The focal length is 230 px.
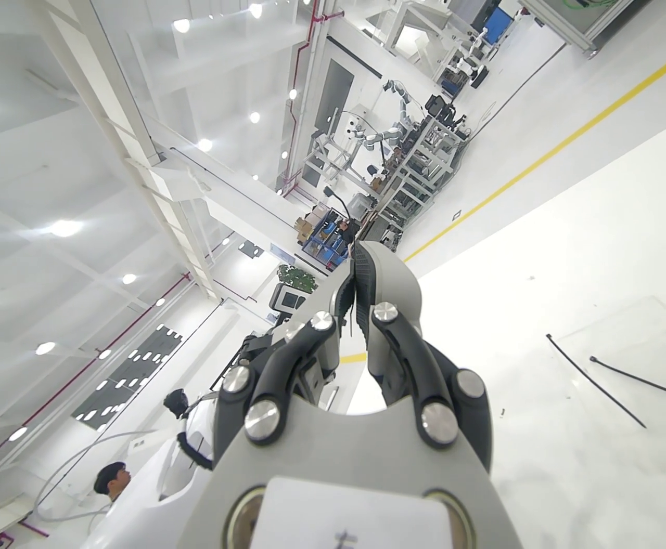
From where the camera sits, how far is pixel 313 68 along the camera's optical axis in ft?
18.975

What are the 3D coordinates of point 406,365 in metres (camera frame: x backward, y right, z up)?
(-0.078, 0.018, -0.037)

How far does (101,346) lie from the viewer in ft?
17.283

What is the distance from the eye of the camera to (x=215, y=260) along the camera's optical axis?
6.612 metres

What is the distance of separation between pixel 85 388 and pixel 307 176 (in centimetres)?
745.0

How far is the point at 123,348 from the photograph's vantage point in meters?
5.558

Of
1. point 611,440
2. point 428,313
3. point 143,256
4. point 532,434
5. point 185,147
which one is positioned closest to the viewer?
point 611,440

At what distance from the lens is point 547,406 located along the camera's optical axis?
246mm

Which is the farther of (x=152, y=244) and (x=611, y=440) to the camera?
(x=152, y=244)

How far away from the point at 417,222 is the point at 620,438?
4404 mm

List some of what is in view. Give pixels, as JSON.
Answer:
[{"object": "narrow black strand", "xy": [351, 326]}]

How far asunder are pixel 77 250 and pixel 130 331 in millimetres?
2675

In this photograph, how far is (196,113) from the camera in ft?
14.152

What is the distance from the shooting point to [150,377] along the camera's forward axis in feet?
18.356

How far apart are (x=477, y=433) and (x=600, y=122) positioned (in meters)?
2.498

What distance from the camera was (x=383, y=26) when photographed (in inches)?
230.11

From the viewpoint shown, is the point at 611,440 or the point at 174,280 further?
the point at 174,280

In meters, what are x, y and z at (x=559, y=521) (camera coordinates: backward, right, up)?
(-0.190, 0.171, -0.220)
